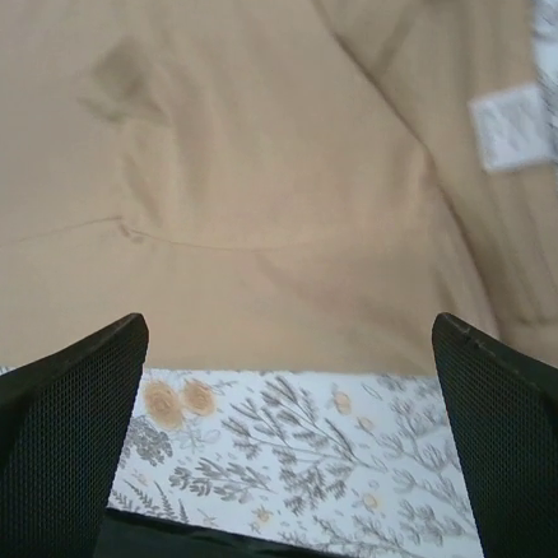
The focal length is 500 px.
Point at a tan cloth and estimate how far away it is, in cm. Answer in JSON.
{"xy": [186, 138], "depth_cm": 30.6}
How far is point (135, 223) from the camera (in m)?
0.35
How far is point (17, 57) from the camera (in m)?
0.37
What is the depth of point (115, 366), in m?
0.12
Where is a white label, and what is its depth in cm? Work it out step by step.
Position in the image: (510, 116)
Endpoints: (504, 90), (520, 166)
Apparent span = sqrt((520 - 504)^2 + (166 - 90)^2) = 78 px
True span: about 3.3 cm
Depth = focal length * true span / apparent span = 500 * 3.3 / 78 = 21.2 cm
